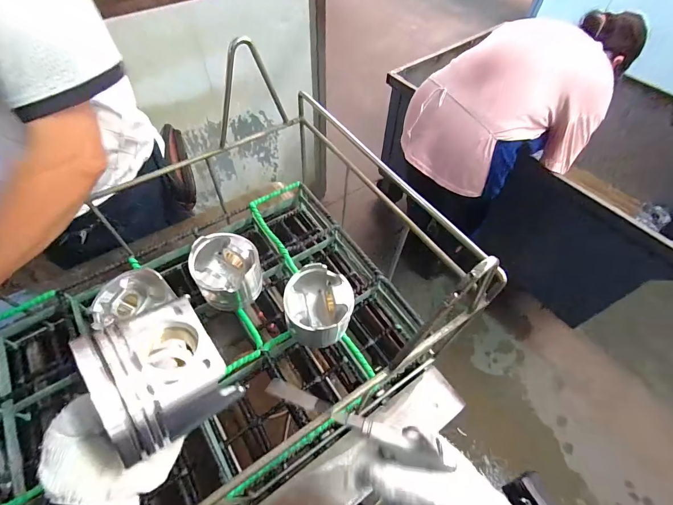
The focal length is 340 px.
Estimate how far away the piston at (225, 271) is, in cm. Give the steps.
Endpoints: (225, 232), (225, 311)
Physical size ≈ 13.9 cm
Size in the image = 311 − 232 = 79 px
Distance from the camera = focal length × physical size ÷ size in the image = 340 × 13.9 ÷ 79 = 59.8 cm
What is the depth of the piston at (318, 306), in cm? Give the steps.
Endpoints: (318, 263), (318, 348)
Physical size ≈ 14.4 cm
Size in the image = 348 − 263 = 85 px
Distance from the camera = focal length × physical size ÷ size in the image = 340 × 14.4 ÷ 85 = 57.6 cm
